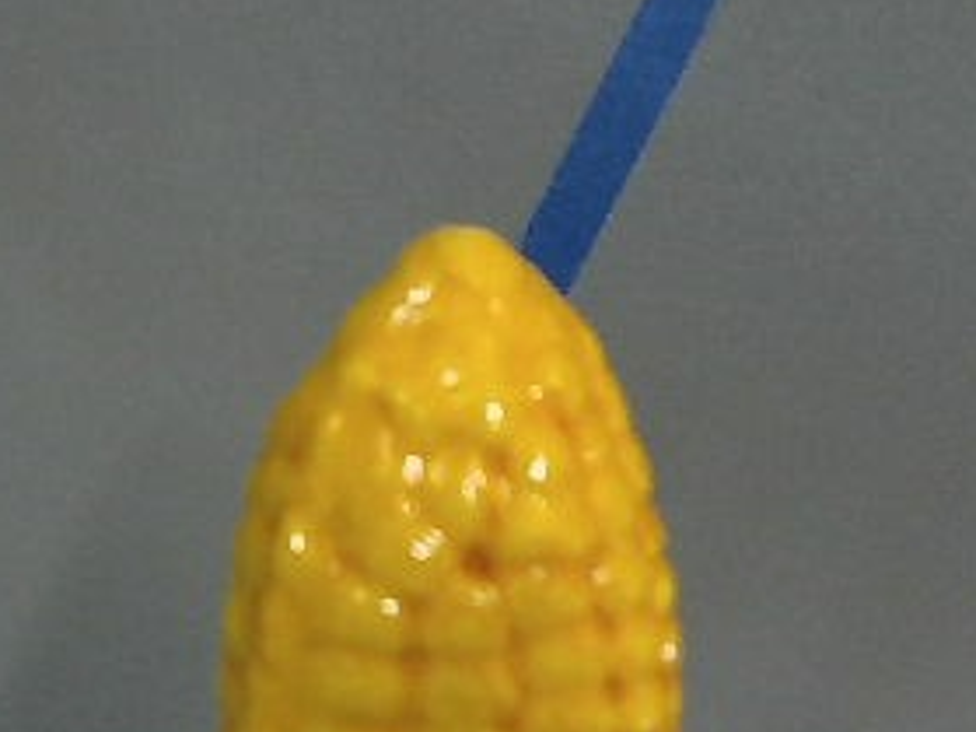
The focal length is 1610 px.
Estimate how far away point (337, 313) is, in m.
0.25
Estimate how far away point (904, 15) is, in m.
0.24
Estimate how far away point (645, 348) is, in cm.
24.2
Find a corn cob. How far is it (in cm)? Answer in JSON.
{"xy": [449, 667], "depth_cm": 12.9}
